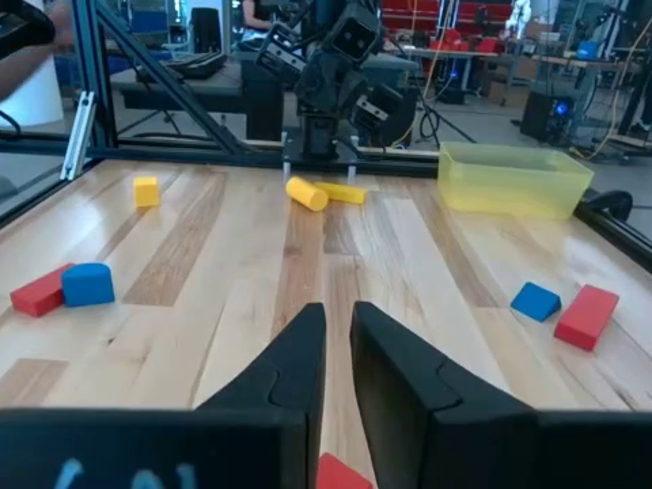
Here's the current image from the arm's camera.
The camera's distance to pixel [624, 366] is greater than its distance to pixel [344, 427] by 8.2 centimetres.
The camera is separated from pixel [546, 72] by 383.6 centimetres.
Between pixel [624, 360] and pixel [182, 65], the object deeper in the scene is pixel [182, 65].
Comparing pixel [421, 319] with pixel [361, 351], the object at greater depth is pixel [421, 319].
